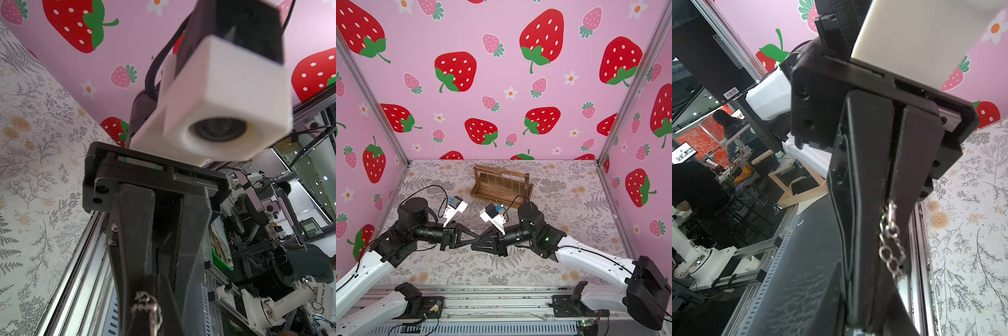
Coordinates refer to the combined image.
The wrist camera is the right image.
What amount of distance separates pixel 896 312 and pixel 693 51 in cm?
88.8

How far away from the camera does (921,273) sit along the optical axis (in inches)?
13.74

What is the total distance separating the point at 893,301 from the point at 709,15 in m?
0.75

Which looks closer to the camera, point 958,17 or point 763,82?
point 958,17

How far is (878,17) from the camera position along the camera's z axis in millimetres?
76

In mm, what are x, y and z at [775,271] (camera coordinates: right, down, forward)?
(-202, 305, 629)

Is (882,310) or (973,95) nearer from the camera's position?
(882,310)

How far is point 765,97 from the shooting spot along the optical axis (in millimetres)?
336

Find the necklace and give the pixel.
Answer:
[890,233]

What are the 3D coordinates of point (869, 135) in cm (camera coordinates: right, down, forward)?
(1.3, -1.3, 7.8)

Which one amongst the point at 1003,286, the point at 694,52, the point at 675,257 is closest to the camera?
the point at 1003,286

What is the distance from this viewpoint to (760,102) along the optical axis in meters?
0.34

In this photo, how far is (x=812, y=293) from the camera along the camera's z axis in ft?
1.56

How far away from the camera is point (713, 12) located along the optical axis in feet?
1.80

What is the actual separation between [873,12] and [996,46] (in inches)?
22.69

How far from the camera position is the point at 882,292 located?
0.06m

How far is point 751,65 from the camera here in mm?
610
